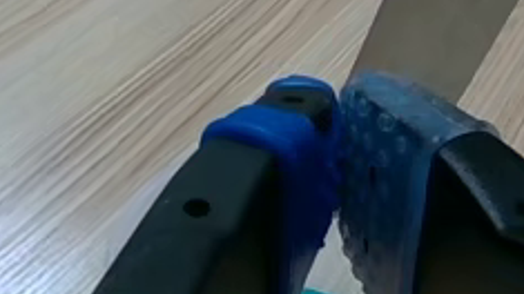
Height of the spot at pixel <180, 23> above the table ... 0.0 centimetres.
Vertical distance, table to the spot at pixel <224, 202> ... 18.4 centimetres.
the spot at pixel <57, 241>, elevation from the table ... 0.0 centimetres.
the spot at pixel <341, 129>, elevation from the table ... 17.3 centimetres.
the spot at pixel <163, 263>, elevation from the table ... 18.7 centimetres.
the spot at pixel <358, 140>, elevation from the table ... 17.5 centimetres.
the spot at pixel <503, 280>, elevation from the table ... 18.7 centimetres.
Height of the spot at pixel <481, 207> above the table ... 18.9 centimetres.
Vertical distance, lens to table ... 25.3 centimetres.
